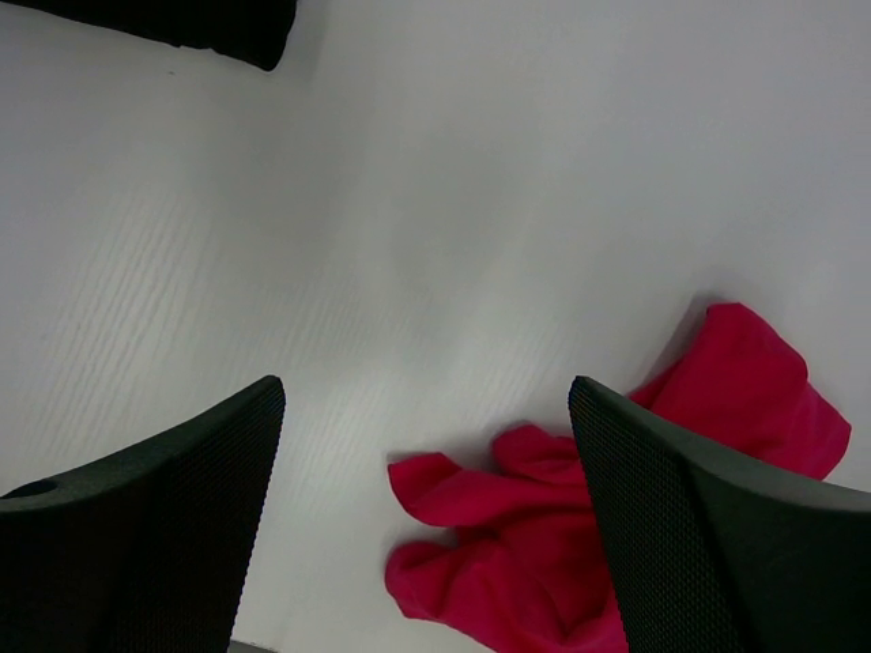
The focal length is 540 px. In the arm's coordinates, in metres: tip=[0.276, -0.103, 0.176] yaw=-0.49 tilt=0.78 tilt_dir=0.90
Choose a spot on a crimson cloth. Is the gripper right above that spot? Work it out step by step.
Crimson cloth: pixel (521, 584)
Spot straight below the gripper: (377, 329)
Error right in the picture ≈ 0.071 m
Error up in the picture ≈ -0.131 m
Picture right, in the arm's axes = (cos(yaw), sin(yaw)) = (cos(-0.49), sin(-0.49)) = (0.882, -0.471)
Picture up, in the arm's axes = (-sin(yaw), cos(yaw)) = (0.471, 0.882)
Move = error right × picture right + error up × picture up = 0.071 × (0.882, -0.471) + (-0.131) × (0.471, 0.882) = (0.001, -0.149) m
Target = tip + move = (0.276, -0.103) + (0.001, -0.149) = (0.277, -0.252) m
Distance to move = √(0.001² + (-0.149)²) = 0.149 m
Lined up (within 0.02 m)? 0.149 ≥ 0.02, so no
